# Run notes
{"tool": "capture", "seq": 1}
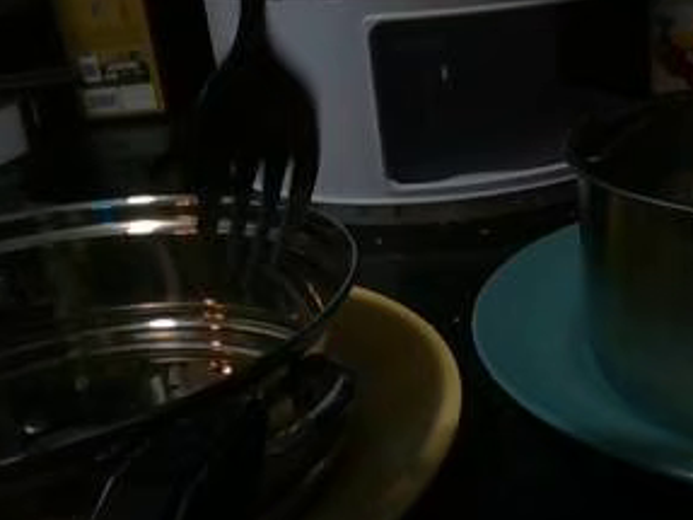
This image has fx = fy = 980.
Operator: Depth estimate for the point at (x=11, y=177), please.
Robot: Somewhere near 454 mm.
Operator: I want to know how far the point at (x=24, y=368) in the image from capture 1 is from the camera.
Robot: Estimated at 298 mm.
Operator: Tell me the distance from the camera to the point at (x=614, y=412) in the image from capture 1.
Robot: I'd estimate 265 mm.
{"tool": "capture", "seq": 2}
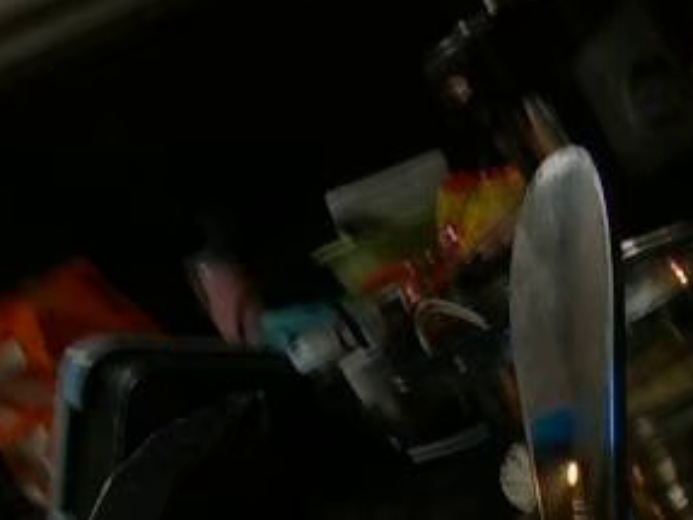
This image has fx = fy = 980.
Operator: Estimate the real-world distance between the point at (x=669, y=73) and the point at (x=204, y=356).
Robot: I get 628 mm.
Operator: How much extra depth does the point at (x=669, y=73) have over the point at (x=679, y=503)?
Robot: Something like 431 mm.
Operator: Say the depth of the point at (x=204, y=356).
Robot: Depth: 211 mm.
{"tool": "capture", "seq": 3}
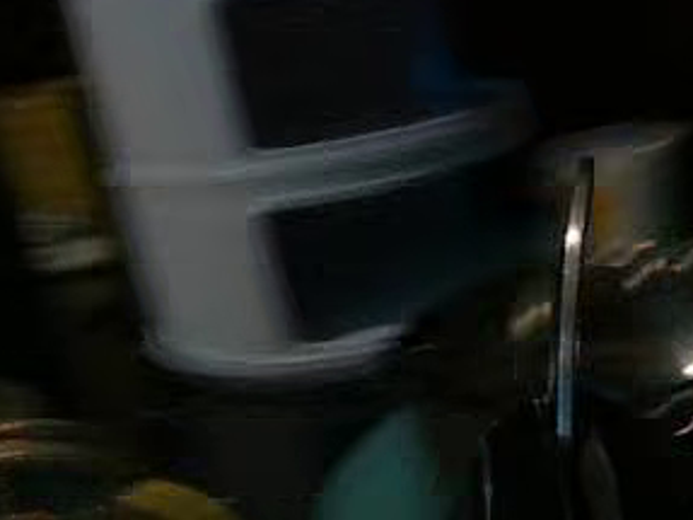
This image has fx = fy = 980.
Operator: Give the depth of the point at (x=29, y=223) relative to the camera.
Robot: About 837 mm from the camera.
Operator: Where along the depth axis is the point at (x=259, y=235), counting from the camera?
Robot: It's about 484 mm away.
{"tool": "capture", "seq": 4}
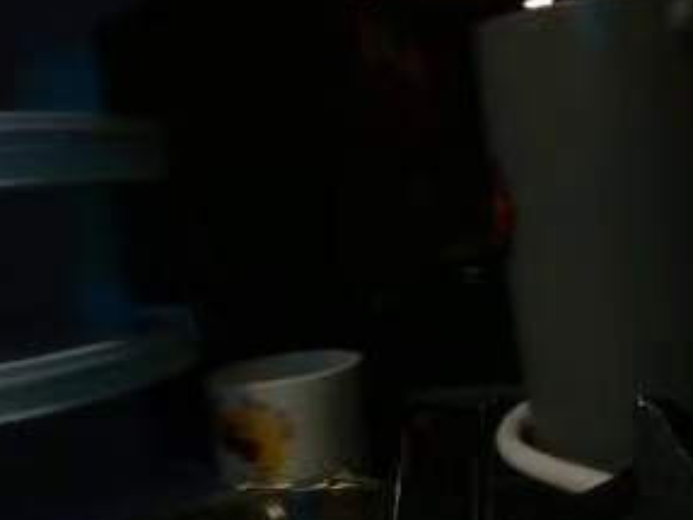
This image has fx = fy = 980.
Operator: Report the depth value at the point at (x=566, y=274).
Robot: Around 409 mm.
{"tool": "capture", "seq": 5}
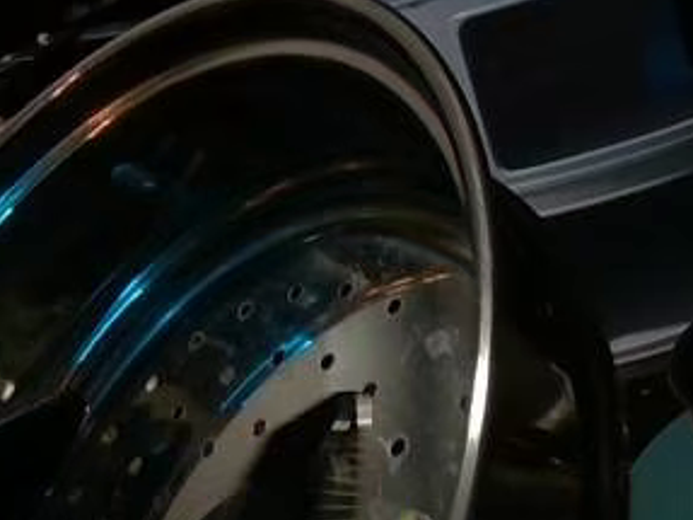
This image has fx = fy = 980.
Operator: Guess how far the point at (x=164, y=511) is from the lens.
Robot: I'd estimate 207 mm.
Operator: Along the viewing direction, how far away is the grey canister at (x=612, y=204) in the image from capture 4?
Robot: The camera is 394 mm from the grey canister at (x=612, y=204) in the image from capture 4.
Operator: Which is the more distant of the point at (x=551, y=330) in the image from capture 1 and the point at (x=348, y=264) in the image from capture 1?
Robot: The point at (x=551, y=330) in the image from capture 1 is the more distant one.
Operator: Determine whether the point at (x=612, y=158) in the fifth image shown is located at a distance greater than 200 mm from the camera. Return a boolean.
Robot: true
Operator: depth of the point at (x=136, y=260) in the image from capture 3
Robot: It's roughly 558 mm from the lens.
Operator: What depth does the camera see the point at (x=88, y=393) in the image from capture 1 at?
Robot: Approximately 291 mm.
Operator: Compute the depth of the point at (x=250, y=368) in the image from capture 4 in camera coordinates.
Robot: It's roughly 565 mm from the lens.
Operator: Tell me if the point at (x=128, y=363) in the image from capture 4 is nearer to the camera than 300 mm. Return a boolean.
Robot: false
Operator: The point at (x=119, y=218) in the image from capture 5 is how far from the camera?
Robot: Its depth is about 212 mm.
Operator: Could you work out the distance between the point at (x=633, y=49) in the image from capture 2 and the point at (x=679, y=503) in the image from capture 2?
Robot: I get 502 mm.
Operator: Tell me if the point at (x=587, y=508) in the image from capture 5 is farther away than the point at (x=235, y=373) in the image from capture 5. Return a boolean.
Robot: false
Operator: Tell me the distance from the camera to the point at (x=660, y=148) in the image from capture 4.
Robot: I'd say 386 mm.
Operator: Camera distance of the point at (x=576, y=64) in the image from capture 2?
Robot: It's 736 mm away.
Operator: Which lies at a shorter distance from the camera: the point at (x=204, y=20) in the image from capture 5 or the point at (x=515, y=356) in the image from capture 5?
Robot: The point at (x=515, y=356) in the image from capture 5 is nearer.
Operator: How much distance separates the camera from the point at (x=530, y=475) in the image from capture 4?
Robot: 414 mm or so.
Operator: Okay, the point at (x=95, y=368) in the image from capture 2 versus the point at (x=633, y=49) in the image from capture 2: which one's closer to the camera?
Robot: Should be the point at (x=95, y=368) in the image from capture 2.
